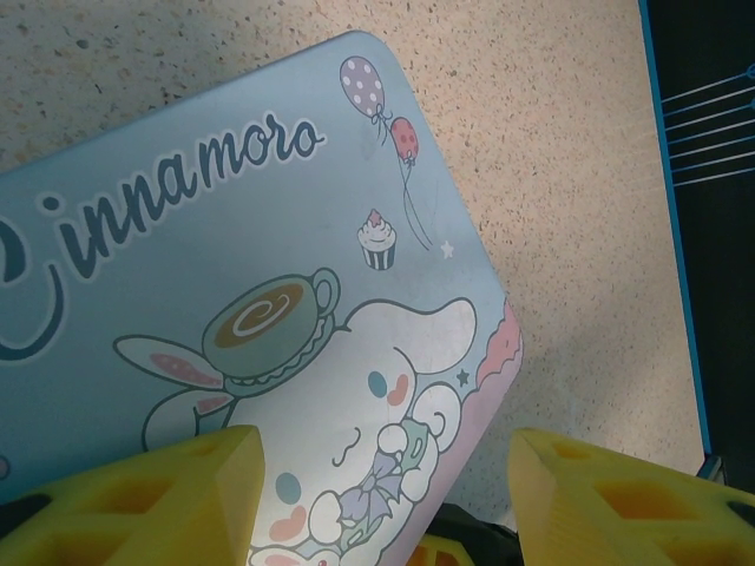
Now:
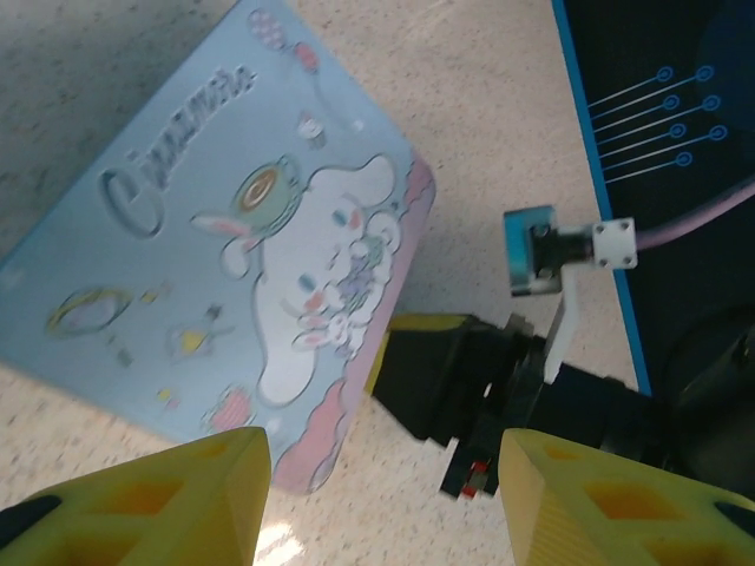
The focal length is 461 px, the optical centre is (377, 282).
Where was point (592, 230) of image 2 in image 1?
moved
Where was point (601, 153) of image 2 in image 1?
[672, 154]
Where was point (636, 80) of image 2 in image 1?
[722, 76]
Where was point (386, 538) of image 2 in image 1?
out of view
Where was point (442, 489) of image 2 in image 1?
out of view
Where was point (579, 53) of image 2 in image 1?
[657, 43]
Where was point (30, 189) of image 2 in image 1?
hidden
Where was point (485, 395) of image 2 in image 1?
hidden
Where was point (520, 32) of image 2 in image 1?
[607, 20]
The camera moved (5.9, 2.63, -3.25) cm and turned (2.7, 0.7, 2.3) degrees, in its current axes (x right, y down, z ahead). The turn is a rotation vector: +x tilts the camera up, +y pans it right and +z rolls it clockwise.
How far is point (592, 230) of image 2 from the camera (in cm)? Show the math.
Match in image 1: it moved, so can't triangulate
Estimated depth ~ 19.0 cm
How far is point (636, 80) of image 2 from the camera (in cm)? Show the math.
Match in image 1: (722, 76)
Lens distortion: small
Without the rotation = (722, 76) rotated by (-2.7, -0.7, -2.3) degrees = (699, 90)
Disparity in x = 699 - 636 = 63 px
Pixels from centre = 699 - 377 = 322 px
Depth = (focal length * move right - pixels from centre * move ahead) / disparity = (461 * 5.9 - 322 * (-3.25)) / 63 = (2719.9 - (-1046.5)) / 63 = 3766.4 / 63 = 59.8 cm
